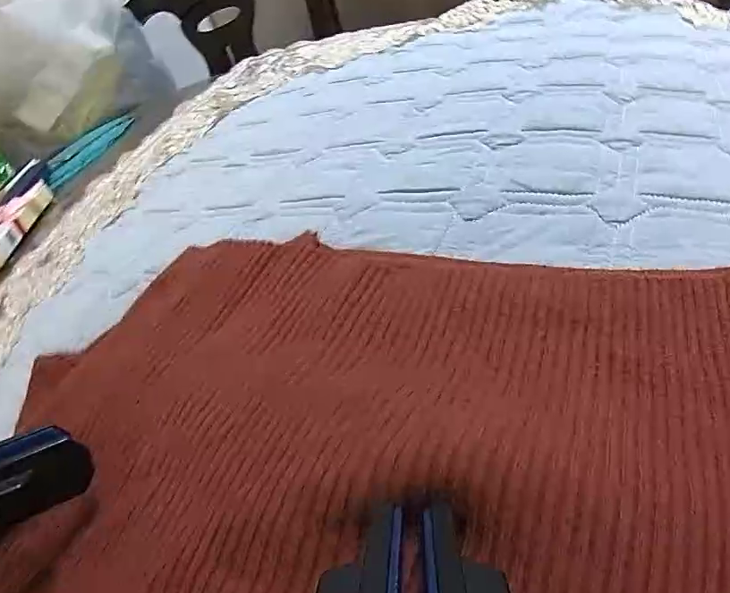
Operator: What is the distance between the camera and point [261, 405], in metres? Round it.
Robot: Its depth is about 0.16 m.
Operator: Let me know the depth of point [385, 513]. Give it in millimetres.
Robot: Depth: 107 mm.
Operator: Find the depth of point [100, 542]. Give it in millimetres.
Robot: It's about 143 mm away.
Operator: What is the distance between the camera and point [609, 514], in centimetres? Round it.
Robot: Somewhere near 10 cm.
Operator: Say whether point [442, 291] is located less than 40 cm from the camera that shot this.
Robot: Yes.
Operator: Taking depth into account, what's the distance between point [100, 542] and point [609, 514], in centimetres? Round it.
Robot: About 14 cm.
